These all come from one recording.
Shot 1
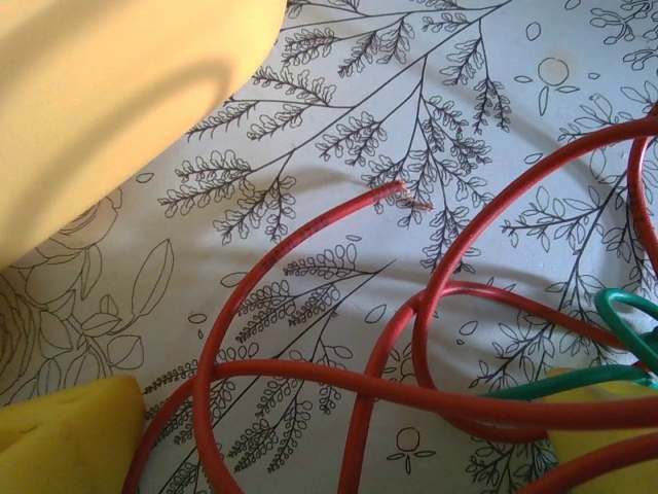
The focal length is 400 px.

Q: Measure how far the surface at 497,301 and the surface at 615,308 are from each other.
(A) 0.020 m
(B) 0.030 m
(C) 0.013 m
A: (B)
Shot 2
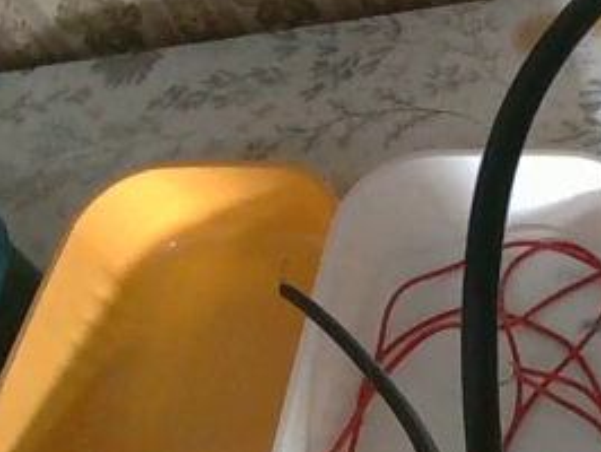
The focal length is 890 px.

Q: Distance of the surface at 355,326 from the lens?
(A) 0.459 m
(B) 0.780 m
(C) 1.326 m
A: (A)
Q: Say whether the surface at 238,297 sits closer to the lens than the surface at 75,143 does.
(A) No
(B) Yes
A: (B)
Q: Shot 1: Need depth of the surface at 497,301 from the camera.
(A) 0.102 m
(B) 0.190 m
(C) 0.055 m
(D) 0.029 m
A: (A)
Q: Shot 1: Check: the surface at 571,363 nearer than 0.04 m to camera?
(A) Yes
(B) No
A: (B)
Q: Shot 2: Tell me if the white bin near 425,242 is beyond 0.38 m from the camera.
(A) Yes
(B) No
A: (A)
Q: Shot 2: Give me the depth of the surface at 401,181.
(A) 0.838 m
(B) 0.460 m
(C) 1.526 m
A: (B)
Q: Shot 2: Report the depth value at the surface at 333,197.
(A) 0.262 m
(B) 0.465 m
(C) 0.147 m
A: (B)
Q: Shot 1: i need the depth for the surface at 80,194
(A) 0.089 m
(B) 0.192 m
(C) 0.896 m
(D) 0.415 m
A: (A)
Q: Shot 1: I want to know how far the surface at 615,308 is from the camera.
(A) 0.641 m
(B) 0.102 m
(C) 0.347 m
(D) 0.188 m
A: (B)
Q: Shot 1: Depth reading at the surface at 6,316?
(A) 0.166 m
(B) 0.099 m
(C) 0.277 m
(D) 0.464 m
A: (B)
